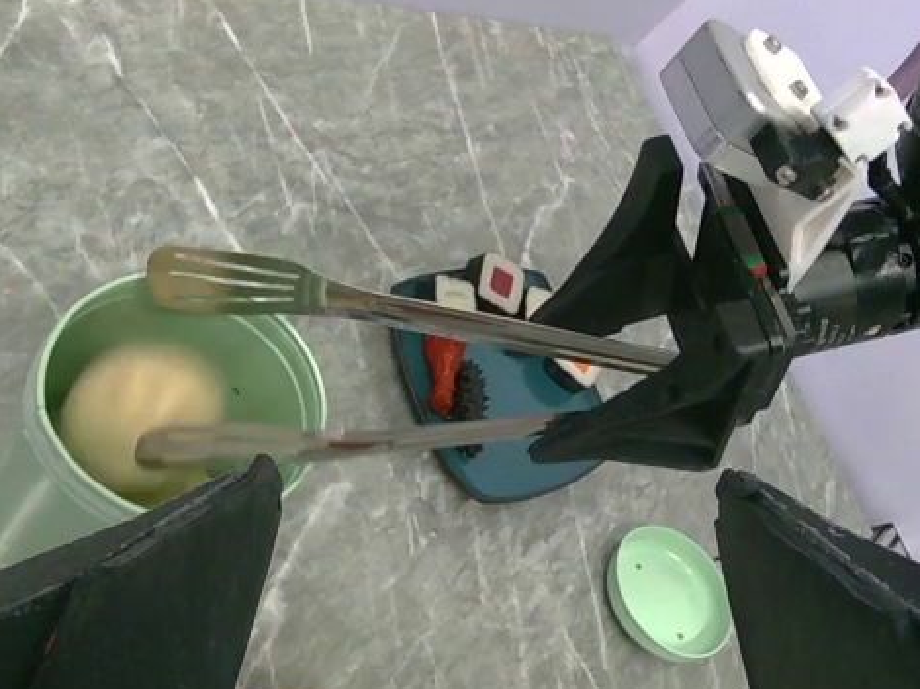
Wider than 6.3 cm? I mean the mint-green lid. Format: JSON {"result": true}
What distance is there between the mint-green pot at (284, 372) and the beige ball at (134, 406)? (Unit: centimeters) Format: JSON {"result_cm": 6.3}
